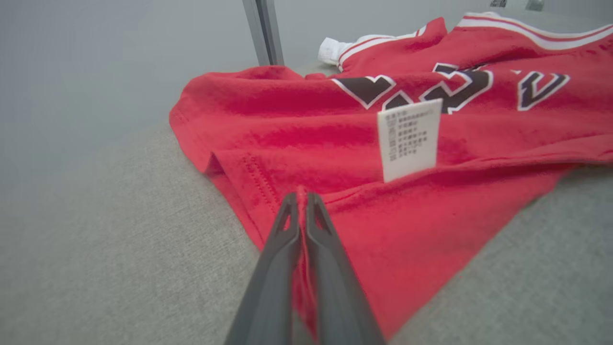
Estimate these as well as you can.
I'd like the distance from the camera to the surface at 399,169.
10.5 cm or so.
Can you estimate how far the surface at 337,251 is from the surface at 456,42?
approx 25.9 cm
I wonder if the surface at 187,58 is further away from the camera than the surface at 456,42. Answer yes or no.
yes
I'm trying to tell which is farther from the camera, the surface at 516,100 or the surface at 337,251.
The surface at 516,100 is the more distant one.
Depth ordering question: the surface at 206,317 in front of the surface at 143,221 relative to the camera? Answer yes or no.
yes
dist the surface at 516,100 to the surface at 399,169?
I get 12.5 cm.
